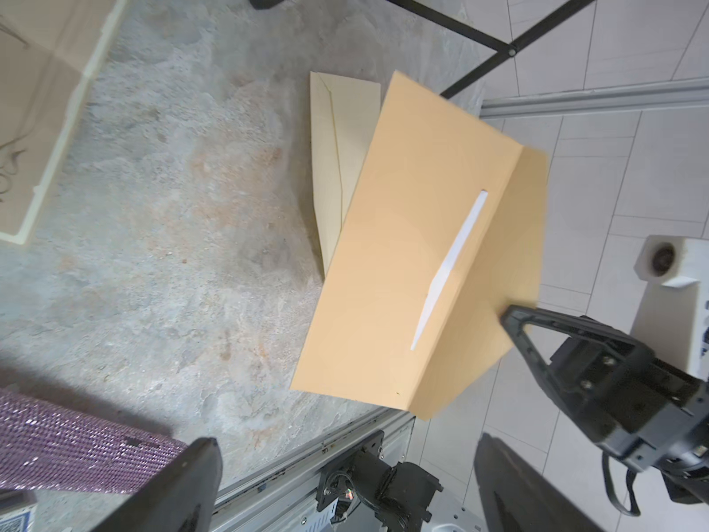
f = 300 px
From where this photo was taken, how far away is the point at <135, 303>? Tell me briefly.
About 0.204 m from the camera.
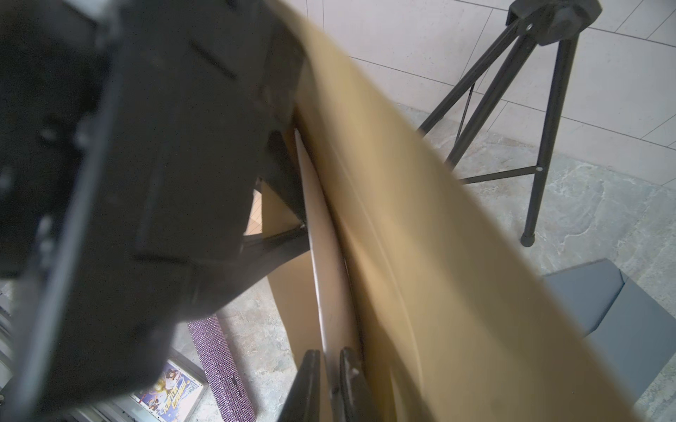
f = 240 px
From where this photo was taken, how far away is the point at <447, 46>? Tell me briefly.
About 0.429 m from the camera.
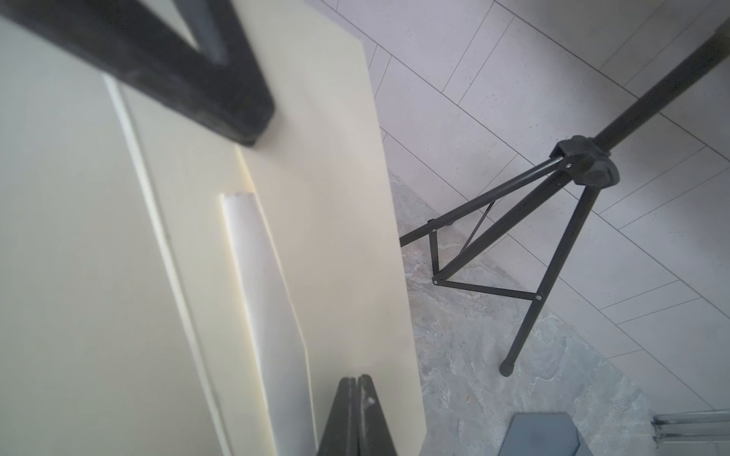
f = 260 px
From where this photo was taken, how far away is the point at <559, 399>? Tell me briefly.
About 0.442 m from the camera.
